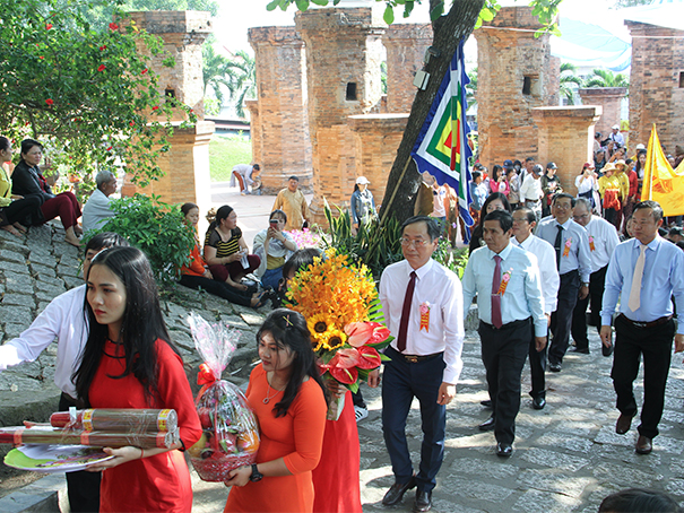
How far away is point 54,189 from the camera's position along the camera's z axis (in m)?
11.2

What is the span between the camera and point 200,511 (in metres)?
4.25

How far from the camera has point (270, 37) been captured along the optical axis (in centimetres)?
2309

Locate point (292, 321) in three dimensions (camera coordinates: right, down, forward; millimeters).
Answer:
(-219, 286, 3031)

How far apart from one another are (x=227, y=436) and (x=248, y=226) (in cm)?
1601

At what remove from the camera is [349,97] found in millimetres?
17531

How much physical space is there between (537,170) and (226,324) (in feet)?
30.4

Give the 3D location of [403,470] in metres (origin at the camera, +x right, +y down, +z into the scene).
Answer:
(0.38, 1.34, 4.30)

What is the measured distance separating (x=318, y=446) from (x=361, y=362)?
0.67 meters

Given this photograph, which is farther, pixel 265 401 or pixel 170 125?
pixel 170 125

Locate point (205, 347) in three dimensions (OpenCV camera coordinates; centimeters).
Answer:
(-57, 38, 286)

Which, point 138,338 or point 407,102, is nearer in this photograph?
point 138,338

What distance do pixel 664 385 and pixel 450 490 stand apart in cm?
181

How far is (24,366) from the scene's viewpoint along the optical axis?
545cm

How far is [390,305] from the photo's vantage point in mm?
4381

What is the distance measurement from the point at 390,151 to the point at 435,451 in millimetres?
10604

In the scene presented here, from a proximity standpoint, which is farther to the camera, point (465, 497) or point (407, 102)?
point (407, 102)

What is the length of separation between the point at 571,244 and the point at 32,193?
20.2 ft

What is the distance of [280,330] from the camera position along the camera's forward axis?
9.75 ft

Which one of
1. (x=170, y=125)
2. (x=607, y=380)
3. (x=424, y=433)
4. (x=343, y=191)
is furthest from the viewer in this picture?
(x=343, y=191)

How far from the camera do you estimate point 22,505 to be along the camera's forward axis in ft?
12.4

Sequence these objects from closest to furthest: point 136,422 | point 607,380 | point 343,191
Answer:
point 136,422
point 607,380
point 343,191

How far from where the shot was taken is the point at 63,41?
293 inches
